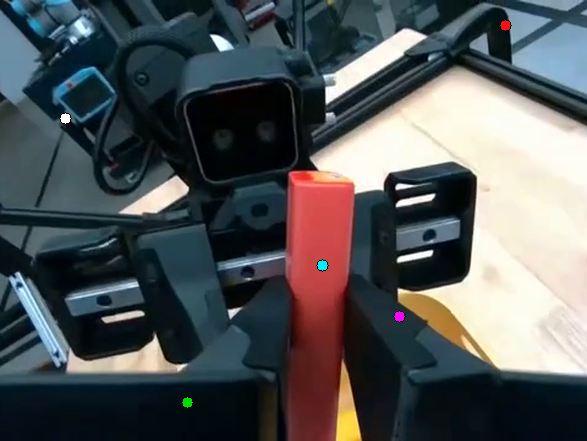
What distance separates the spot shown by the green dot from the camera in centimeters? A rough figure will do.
3 cm

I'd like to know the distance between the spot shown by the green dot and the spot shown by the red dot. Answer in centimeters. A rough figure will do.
69 cm

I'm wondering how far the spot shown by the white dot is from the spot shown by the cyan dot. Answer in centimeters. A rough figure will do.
264 cm

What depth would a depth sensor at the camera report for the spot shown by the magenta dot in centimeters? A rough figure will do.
8 cm

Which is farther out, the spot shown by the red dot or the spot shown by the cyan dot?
the spot shown by the red dot

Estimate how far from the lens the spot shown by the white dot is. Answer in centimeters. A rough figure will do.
227 cm

